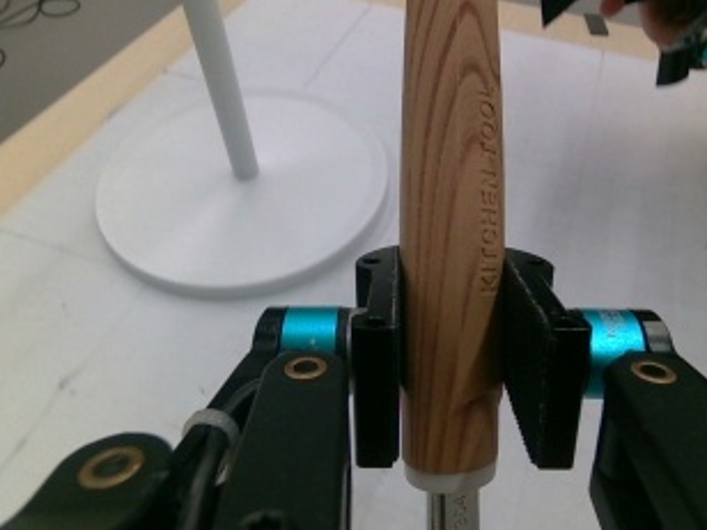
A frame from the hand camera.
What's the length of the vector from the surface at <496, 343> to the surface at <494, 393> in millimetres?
About 9 millimetres.
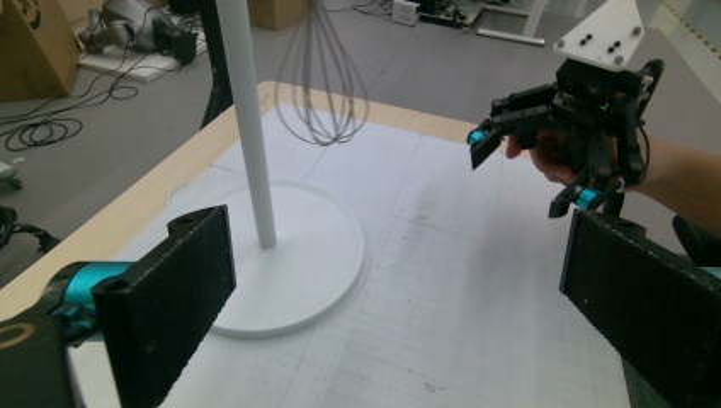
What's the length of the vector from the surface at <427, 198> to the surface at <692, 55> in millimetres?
About 3583 millimetres.
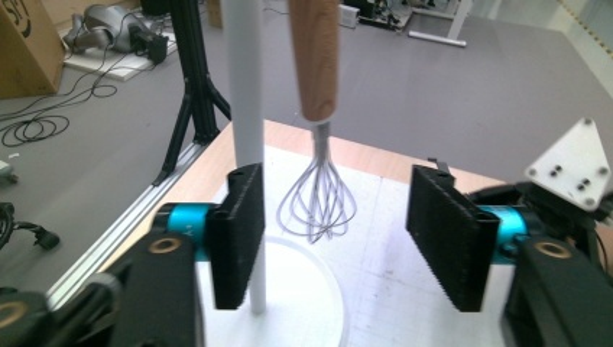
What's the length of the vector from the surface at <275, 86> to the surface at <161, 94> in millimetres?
About 688 millimetres.
